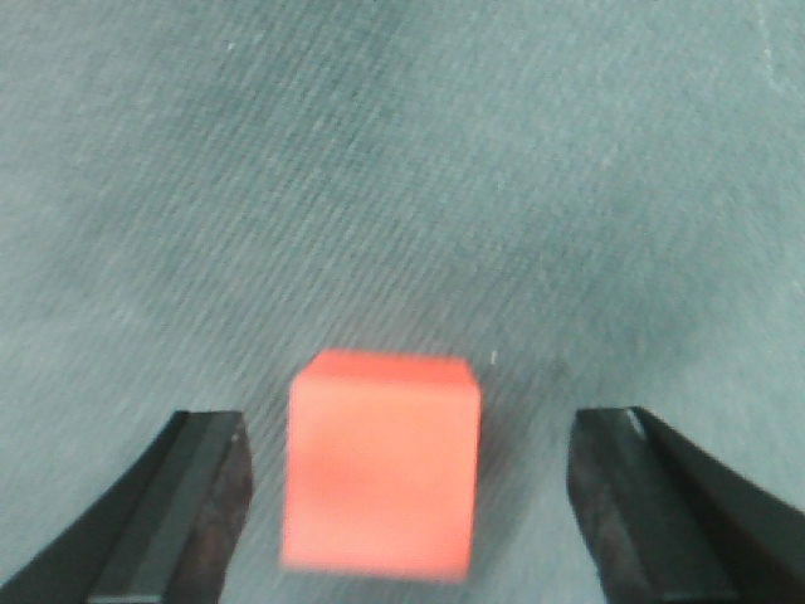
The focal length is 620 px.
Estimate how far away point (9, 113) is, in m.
0.14
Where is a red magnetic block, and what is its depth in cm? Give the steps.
Position in the image: (384, 427)
Edge pixels: (373, 574), (388, 356)
Size in pixels = √((388 - 373)² + (574 - 356)²) = 219 px
Real size ≈ 4.4 cm
Depth = focal length · real size / size in pixels = 620 · 4.4 / 219 = 12.5 cm
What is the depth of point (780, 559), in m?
0.07
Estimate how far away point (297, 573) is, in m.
0.15
